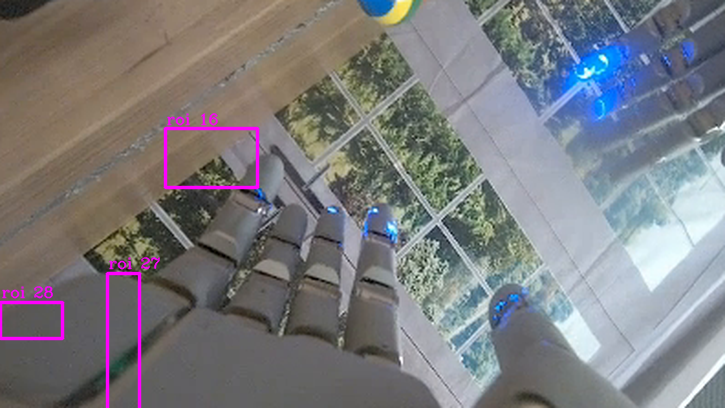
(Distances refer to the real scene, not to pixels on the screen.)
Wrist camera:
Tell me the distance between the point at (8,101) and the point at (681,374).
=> about 1019 mm
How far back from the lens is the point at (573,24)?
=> about 769 mm
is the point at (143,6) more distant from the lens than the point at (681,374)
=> no
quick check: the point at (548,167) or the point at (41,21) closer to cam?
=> the point at (41,21)
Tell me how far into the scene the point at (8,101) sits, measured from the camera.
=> about 210 mm
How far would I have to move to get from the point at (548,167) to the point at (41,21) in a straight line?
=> about 729 mm
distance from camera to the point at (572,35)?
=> about 766 mm
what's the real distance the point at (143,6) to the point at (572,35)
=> about 763 mm
